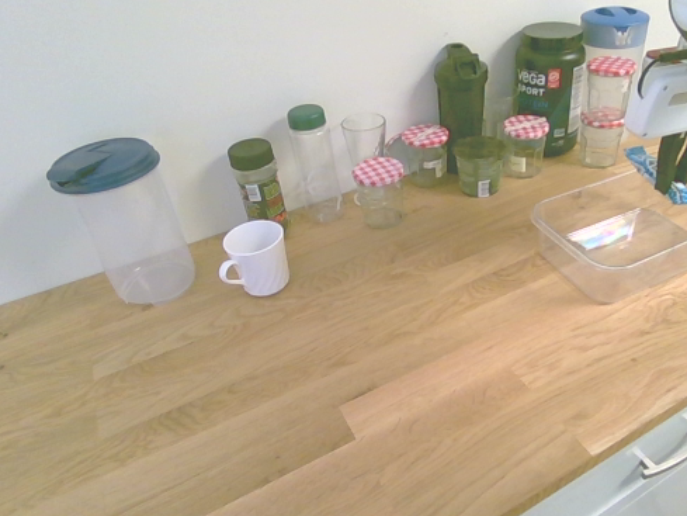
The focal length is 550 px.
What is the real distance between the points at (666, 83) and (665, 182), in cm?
15.9
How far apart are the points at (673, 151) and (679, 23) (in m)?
0.22
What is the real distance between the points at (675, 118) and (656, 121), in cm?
2.7
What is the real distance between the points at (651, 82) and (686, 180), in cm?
17.9
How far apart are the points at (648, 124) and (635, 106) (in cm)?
2.5
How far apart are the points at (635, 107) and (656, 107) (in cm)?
2.3
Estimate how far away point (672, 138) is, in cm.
67.7
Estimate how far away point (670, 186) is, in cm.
72.3
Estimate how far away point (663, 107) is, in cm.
62.4
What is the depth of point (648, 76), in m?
0.61
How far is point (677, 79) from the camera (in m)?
0.61
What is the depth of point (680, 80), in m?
0.61
